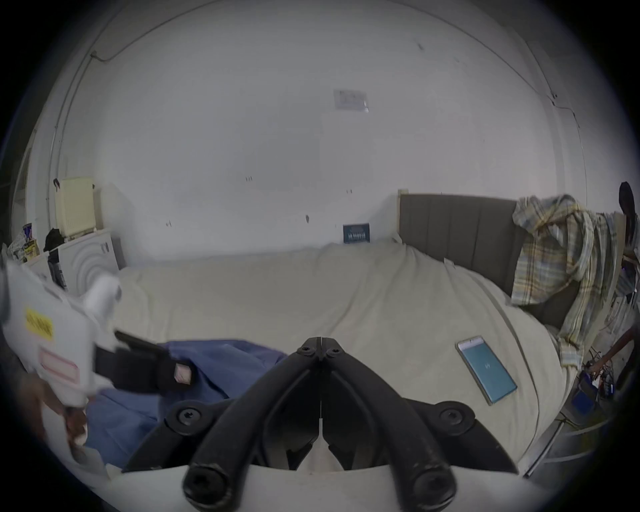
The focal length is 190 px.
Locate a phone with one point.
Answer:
(487, 369)

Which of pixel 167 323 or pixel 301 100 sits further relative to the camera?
pixel 301 100

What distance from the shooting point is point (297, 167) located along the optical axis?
106.0 cm

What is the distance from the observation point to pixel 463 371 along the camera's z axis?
0.24 m

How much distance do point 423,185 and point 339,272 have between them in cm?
96.6

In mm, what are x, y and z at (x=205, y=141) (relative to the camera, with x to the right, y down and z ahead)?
(-738, -742, 932)

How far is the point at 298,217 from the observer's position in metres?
1.15

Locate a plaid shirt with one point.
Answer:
[561,250]

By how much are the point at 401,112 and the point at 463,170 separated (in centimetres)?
66.7

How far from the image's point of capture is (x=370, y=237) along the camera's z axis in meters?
1.23

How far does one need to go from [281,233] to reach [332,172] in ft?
1.61

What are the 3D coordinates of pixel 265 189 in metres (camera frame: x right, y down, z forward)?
(-0.328, -0.406, 1.077)

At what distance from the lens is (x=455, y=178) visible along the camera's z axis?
3.749ft

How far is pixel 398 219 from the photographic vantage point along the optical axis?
1.13 meters

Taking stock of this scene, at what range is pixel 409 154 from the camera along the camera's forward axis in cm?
108.4

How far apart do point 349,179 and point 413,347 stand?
40.30 inches

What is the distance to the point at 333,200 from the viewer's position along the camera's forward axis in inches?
44.91

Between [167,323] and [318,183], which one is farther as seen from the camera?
[318,183]

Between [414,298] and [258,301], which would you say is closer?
[414,298]
